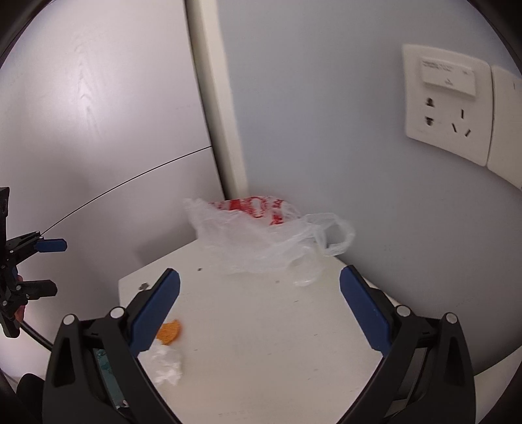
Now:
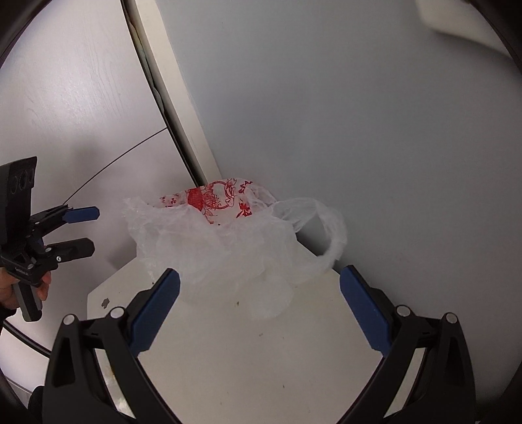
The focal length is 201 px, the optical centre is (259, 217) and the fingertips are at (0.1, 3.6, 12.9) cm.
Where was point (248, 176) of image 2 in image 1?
[278, 195]
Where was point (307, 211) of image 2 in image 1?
[325, 222]
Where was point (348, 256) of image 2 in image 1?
[354, 253]
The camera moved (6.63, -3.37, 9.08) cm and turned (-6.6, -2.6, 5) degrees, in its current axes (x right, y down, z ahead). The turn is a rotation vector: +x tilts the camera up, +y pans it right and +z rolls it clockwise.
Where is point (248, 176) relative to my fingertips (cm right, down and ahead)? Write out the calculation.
Same point in image 1: (278, 195)
Lens distortion: small
Without the rotation = (278, 195) rotated by (6.6, 2.6, -5) degrees = (285, 169)
Shift in x = 285 − 248 = 37 px
Pixels from centre = 285 − 259 = 26 px
Depth = (focal length × move right − pixels from centre × move ahead) ÷ shift = (201 × 6.63 − 26 × 9.08) ÷ 37 = (1332.63 − 236.08) ÷ 37 = 1096.55 ÷ 37 = 29.6 cm
Right of the camera = (x − centre x) × depth ÷ focal length = (248 − 259) × 29.6 ÷ 201 = -1.6 cm
Down from the camera = (y − centre y) × depth ÷ focal length = (176 − 217) × 29.6 ÷ 201 = -6.0 cm
Offset = (right, down, depth) − fingertips = (-1.6, -6.0, 29.6) − (0.1, 3.6, 12.9) = (-1.7, -9.6, 16.7) cm
Is that point where the fingertips would close? no
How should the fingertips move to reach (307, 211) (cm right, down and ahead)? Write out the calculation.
Same point in image 1: (325, 222)
Lens distortion: too large to triangulate
Depth by eye ≈ 21.1 cm
Right of the camera = (x − centre x) × depth ÷ focal length = (307 − 259) × 21.1 ÷ 201 = 5.0 cm
Down from the camera = (y − centre y) × depth ÷ focal length = (211 − 217) × 21.1 ÷ 201 = -0.6 cm
Offset = (right, down, depth) − fingertips = (5.0, -0.6, 21.1) − (0.1, 3.6, 12.9) = (4.9, -4.2, 8.2) cm
Is that point where the fingertips would close? no
